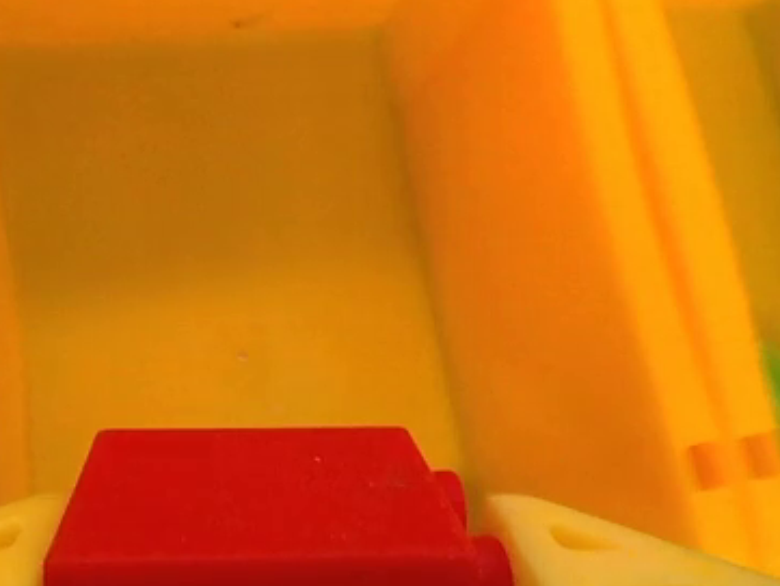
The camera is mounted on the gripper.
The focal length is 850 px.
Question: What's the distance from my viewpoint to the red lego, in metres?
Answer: 0.071

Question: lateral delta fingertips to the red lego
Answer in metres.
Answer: 0.003 to the left

